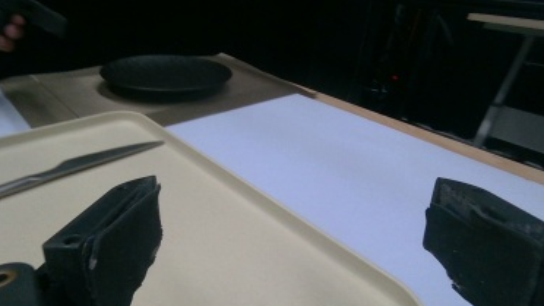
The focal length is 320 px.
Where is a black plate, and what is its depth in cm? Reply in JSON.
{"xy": [151, 73], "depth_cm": 54.1}
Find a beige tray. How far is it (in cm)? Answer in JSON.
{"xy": [255, 286], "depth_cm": 19.8}
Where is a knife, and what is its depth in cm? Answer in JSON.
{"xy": [78, 164], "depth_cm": 29.0}
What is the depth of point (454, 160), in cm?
37.8
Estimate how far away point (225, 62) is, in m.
0.681
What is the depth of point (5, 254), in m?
0.203
